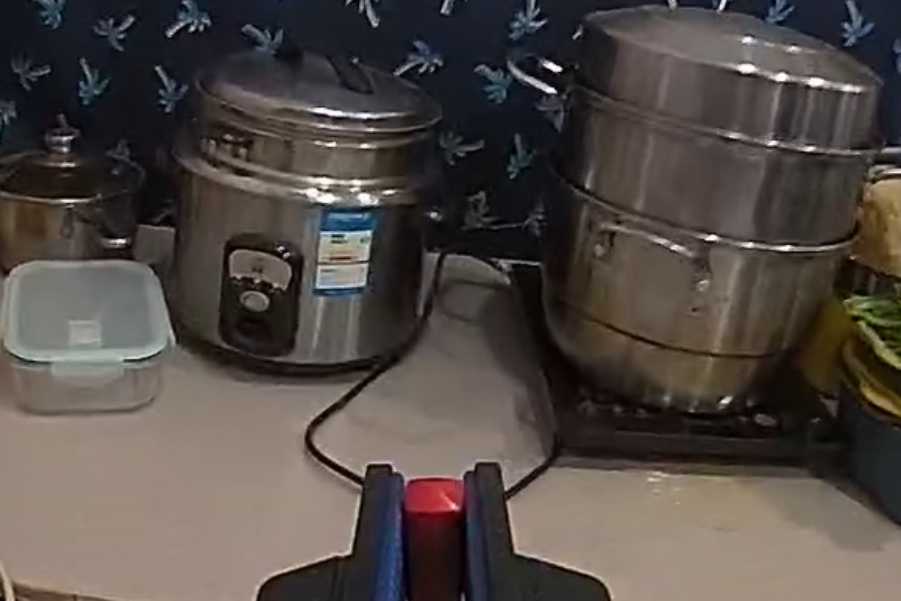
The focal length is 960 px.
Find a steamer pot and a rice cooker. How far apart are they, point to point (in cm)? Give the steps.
Steamer pot: pixel (705, 213), depth ≈ 74.5 cm
Rice cooker: pixel (306, 236), depth ≈ 81.7 cm
Difference in the image plane ≈ 32.5 cm
Depth difference = 81.7 - 74.5 = 7.2 cm
Straight-line distance = sqrt(difference in the image plane^2 + depth difference^2) = sqrt(32.5^2 + 7.2^2) = 33.3 cm
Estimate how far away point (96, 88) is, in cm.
109.2
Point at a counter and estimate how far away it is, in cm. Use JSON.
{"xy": [181, 494], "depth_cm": 69.0}
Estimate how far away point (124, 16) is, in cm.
104.9
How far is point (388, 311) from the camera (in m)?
0.893
